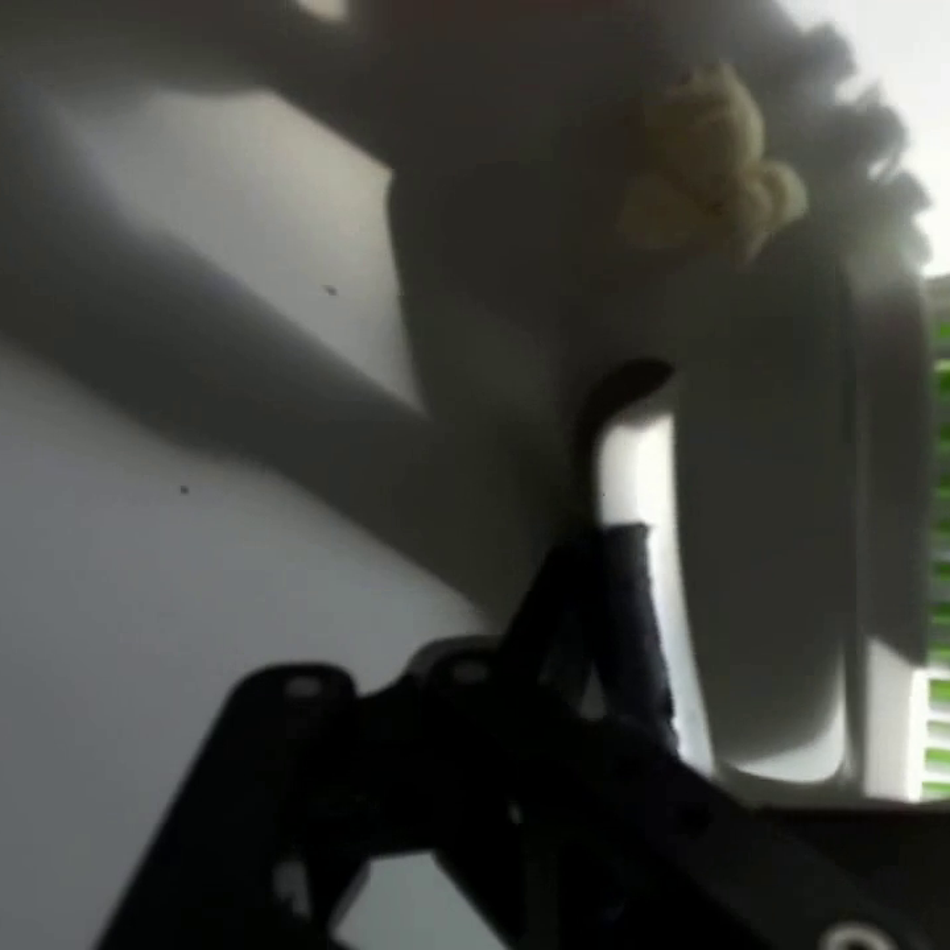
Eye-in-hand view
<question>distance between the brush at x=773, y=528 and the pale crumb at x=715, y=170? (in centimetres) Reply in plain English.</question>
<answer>roughly 5.7 cm</answer>
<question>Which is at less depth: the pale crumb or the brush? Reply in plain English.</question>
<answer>the pale crumb</answer>
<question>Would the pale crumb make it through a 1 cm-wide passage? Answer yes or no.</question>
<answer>No</answer>
